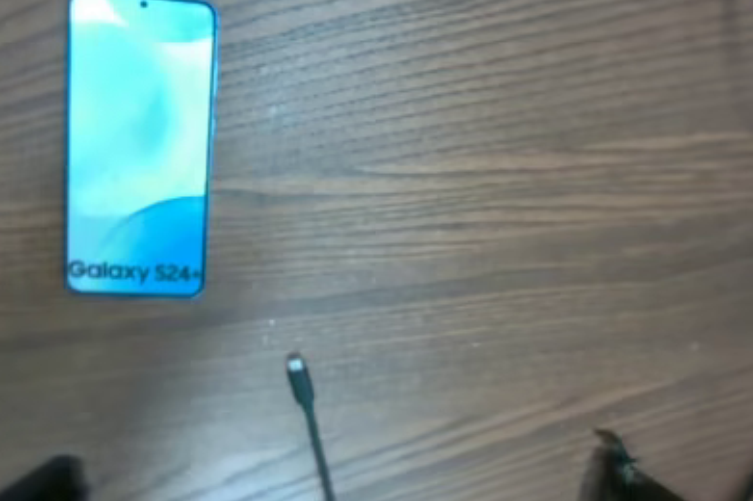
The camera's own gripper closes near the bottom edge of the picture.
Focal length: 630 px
Report the distance the phone lies ahead of the fingertips along the gripper's heading. [mm] Answer in a sentence. Looking down the gripper's axis, the fingertips are behind the phone by 252 mm.
For the next grasp on the phone, shift left or shift right? Tell me briefly. Measured against the claw, the phone lies left.
